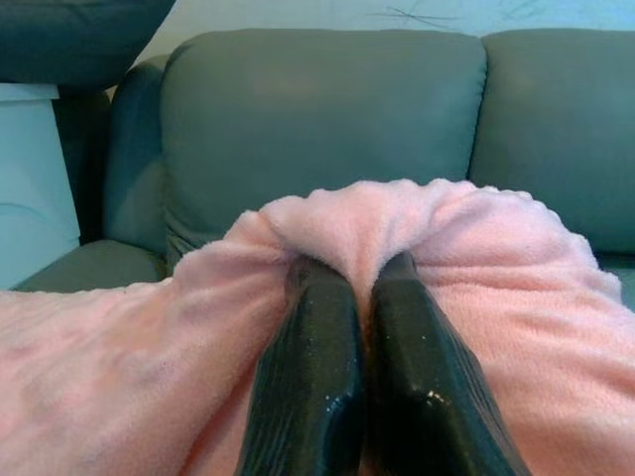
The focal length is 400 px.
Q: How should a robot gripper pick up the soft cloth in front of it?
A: Pinch a raised fold gently between the fingers and lift slowly so the cloth doesn't slip or snag.
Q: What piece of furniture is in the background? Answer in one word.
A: Sofa
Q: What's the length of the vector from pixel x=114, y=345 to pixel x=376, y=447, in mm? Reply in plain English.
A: Close to 96 millimetres.
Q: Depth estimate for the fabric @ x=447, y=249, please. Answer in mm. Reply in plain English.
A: About 110 millimetres from the camera.
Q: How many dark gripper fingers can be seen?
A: There are two dark gripper fingers.
